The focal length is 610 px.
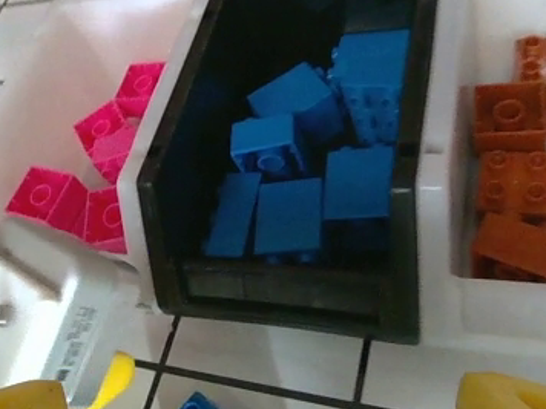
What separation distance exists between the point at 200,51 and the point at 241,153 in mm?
56

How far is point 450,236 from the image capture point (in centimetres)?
22.5

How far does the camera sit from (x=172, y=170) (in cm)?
27.3

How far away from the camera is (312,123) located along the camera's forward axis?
32.2cm

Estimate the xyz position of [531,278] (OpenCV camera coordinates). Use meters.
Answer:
(0.100, 0.028, 0.239)

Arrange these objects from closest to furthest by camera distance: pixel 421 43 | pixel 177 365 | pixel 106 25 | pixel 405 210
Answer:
pixel 405 210, pixel 421 43, pixel 177 365, pixel 106 25

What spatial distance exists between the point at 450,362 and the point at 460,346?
2.9 centimetres

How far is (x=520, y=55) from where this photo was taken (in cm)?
30.6

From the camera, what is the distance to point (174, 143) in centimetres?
27.4

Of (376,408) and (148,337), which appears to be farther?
(148,337)

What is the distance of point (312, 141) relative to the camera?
1.080 feet

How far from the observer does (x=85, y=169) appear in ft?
1.270

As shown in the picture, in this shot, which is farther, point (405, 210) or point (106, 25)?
point (106, 25)

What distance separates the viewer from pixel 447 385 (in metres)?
0.257

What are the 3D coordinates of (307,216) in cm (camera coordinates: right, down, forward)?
(1.6, 0.6, 28.1)

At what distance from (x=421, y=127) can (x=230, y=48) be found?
0.129 meters

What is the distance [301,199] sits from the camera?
28.6cm

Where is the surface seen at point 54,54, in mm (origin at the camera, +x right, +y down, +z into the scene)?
(-135, -93, 364)

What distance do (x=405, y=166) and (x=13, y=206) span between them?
21.8 cm

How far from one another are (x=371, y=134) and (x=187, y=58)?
0.333 feet

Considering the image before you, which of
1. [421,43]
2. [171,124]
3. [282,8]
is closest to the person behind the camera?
[421,43]

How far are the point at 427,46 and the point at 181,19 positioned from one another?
161 mm

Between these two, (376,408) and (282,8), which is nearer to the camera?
(376,408)
